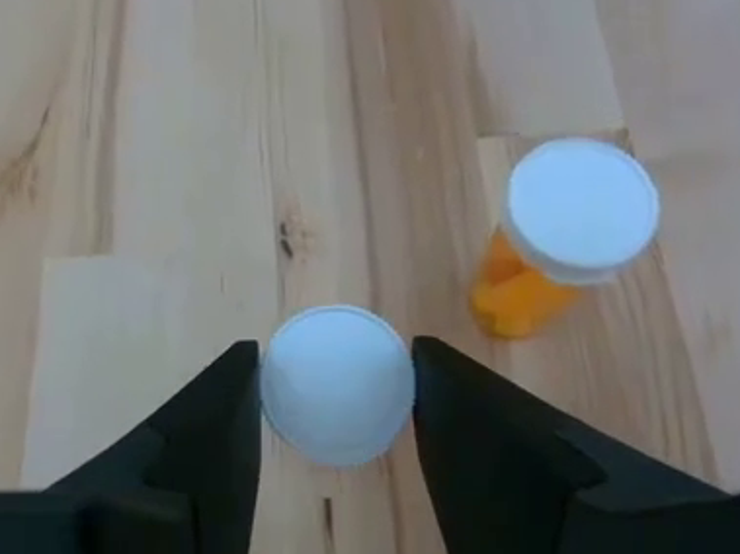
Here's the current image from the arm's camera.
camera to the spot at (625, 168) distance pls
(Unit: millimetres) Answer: 120
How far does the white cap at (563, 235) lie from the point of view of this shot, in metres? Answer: 0.116
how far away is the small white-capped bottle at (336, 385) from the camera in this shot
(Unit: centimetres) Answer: 10.4
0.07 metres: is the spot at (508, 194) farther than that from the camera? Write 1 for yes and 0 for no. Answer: 1
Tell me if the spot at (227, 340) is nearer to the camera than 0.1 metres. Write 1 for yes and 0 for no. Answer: 0
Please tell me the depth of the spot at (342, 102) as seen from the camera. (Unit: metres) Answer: 0.197
